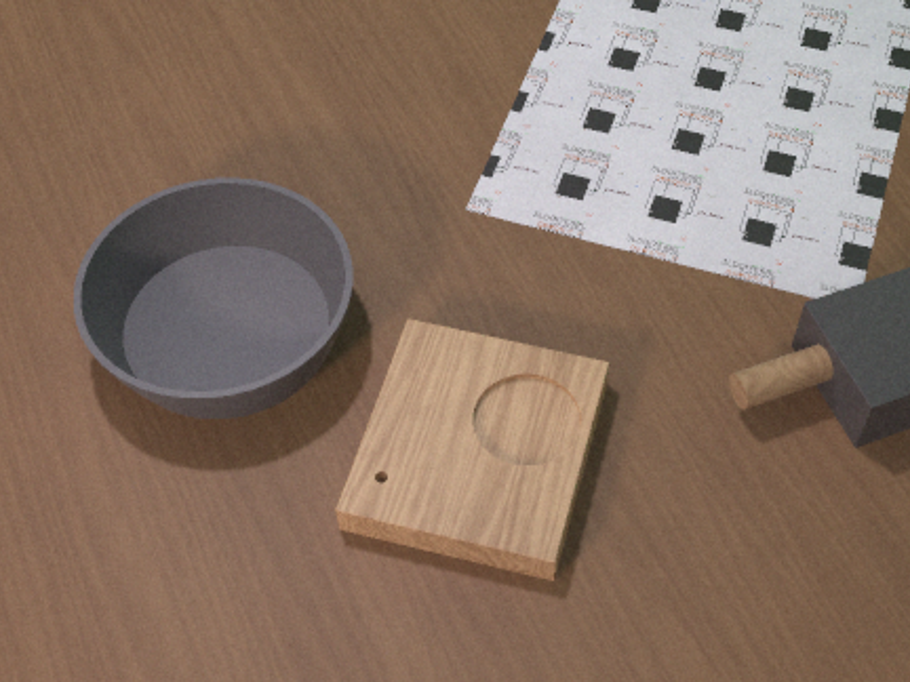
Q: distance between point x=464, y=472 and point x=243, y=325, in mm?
147
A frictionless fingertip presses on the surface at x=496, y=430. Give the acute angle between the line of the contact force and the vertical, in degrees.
0
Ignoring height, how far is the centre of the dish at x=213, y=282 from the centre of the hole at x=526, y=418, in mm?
162
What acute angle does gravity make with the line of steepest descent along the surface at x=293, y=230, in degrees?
19
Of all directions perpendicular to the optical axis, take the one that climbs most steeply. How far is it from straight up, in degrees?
55
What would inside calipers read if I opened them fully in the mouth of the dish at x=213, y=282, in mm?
125
